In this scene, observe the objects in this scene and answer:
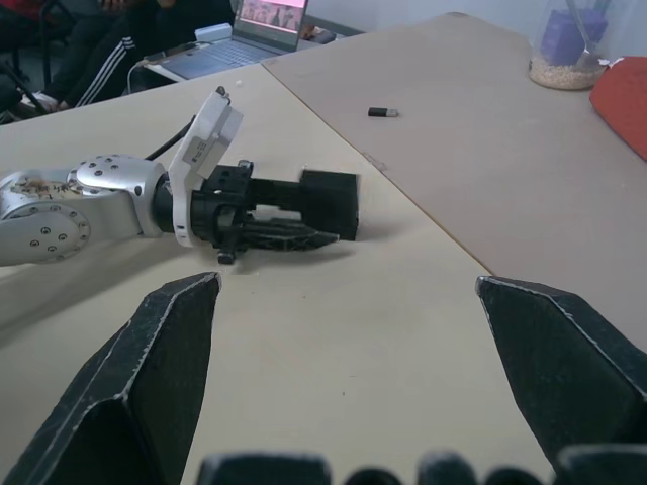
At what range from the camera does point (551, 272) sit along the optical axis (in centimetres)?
29.0

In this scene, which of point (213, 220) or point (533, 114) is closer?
point (213, 220)

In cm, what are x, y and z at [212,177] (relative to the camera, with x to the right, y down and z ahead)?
(-8.0, -4.9, 29.9)

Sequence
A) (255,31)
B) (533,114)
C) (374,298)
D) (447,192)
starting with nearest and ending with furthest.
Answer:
(374,298), (447,192), (533,114), (255,31)

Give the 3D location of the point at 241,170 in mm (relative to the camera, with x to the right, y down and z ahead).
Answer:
(-60, -56, 308)

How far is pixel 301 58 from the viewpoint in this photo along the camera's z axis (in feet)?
2.057

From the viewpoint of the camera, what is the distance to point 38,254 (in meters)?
0.272

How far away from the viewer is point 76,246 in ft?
0.939

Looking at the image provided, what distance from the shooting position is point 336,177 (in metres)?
0.309

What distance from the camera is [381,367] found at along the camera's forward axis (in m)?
0.239

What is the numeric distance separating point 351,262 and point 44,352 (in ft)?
0.721

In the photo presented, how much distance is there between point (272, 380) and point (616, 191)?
0.341 meters

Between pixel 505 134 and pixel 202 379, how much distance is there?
437 mm

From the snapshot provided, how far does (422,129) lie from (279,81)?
23.0 cm

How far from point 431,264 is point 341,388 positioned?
122mm

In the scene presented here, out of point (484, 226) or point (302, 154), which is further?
point (302, 154)

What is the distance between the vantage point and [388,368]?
23.8 cm

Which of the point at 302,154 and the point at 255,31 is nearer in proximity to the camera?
the point at 302,154

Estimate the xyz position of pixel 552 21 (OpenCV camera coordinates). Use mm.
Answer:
(287, -272, 486)

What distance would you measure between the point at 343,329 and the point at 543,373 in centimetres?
19.1

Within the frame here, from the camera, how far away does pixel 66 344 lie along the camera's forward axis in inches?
10.51

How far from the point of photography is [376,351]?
248 millimetres

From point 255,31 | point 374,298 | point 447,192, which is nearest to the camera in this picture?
point 374,298
